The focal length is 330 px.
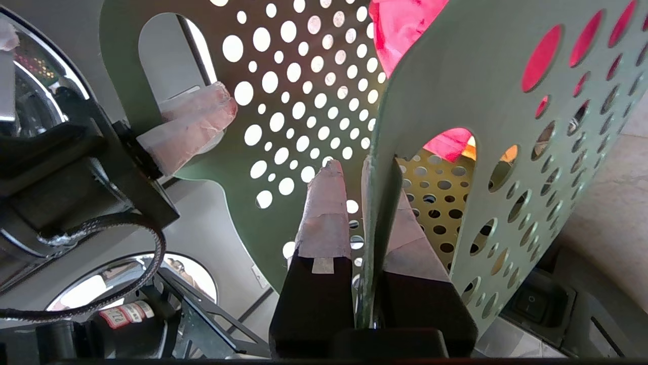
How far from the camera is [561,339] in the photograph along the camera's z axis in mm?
321

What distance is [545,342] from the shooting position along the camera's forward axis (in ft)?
1.06

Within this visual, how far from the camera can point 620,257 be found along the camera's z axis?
472 millimetres

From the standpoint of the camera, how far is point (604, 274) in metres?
0.50

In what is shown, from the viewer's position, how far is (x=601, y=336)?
335 millimetres

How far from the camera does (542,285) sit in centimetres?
36.6

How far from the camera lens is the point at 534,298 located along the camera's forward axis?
0.36 m

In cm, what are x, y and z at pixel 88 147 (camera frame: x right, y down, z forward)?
(-14.4, -2.2, 19.9)

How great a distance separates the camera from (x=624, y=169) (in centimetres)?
40.9

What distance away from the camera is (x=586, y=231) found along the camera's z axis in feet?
1.58
